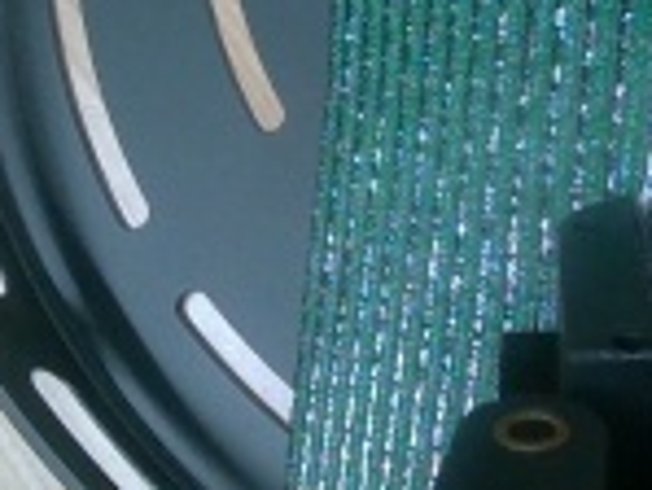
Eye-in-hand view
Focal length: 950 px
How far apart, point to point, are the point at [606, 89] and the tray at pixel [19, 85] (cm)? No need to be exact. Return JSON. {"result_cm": 18}
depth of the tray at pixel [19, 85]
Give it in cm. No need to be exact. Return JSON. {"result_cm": 26}
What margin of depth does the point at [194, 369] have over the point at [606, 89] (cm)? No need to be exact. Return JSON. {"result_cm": 12}
